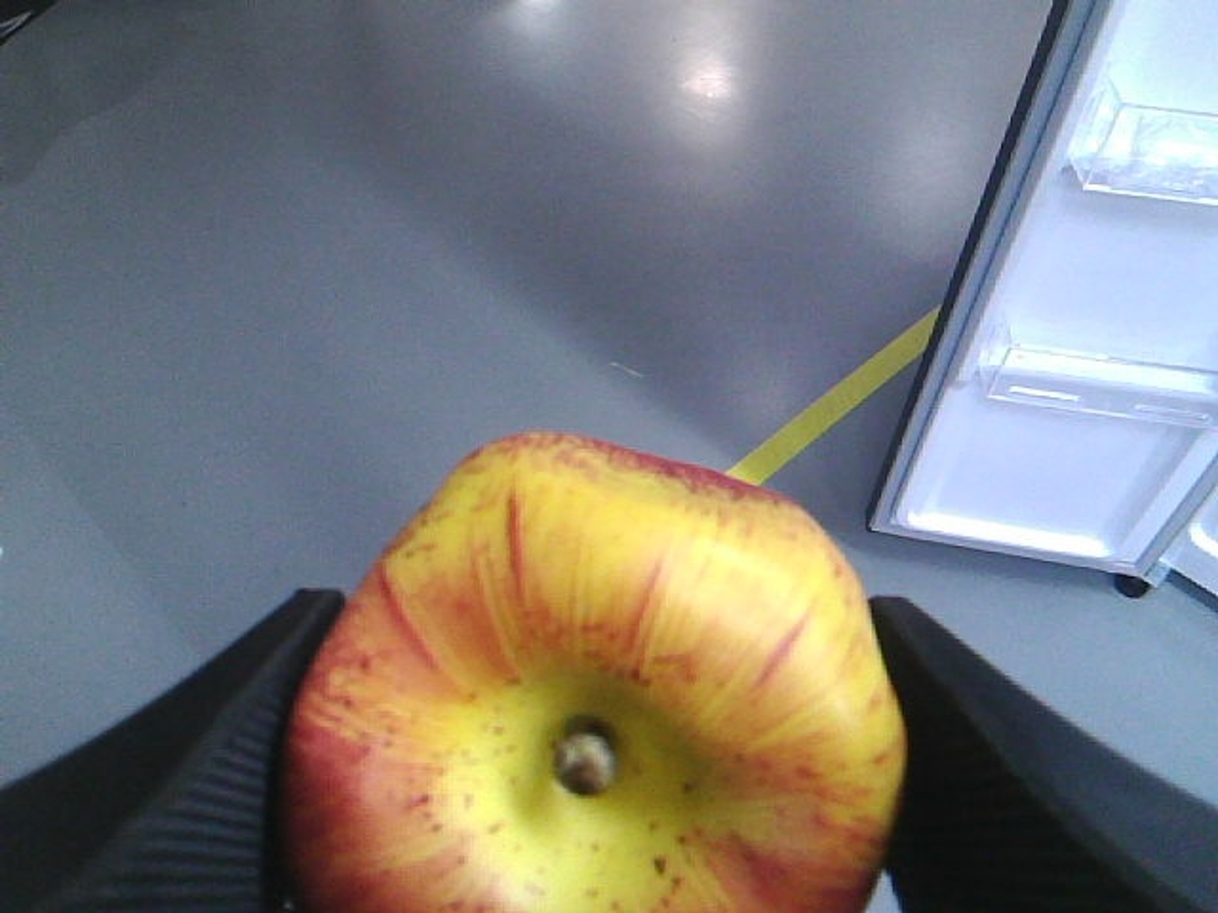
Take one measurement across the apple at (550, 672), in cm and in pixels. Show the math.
True size ≈ 6.0 cm
Opposite edges: (309, 672), (884, 672)
Apparent size = 884 − 309 = 575 px
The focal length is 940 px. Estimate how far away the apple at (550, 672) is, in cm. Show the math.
Distance = focal length × true size / apparent size = 940 × 6.0 / 575 = 9.8 cm
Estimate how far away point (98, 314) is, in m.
1.74
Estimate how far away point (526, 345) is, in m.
1.72
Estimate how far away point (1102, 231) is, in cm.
95.4
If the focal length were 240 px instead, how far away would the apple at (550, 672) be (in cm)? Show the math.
Distance = focal length × true size / apparent size = 240 × 6.0 / 575 = 2.5 cm
